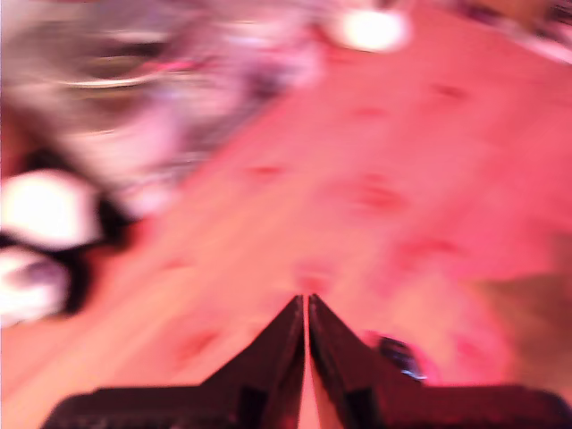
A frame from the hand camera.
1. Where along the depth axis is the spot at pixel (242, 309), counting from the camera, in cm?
Maybe 39.3 centimeters.
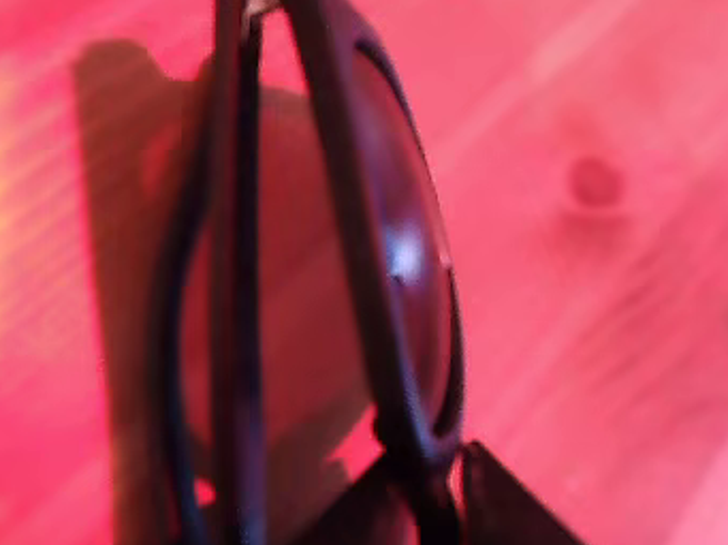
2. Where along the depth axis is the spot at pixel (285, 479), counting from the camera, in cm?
Maybe 14.4 centimeters.
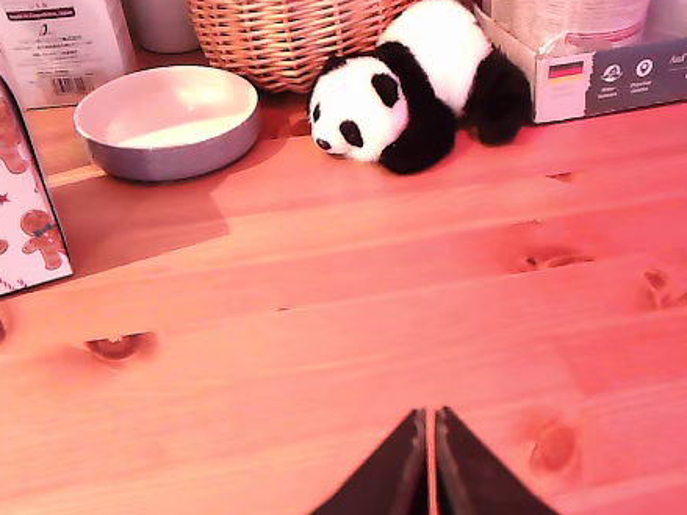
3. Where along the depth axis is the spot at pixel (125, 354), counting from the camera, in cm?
Maybe 37.1 centimeters.
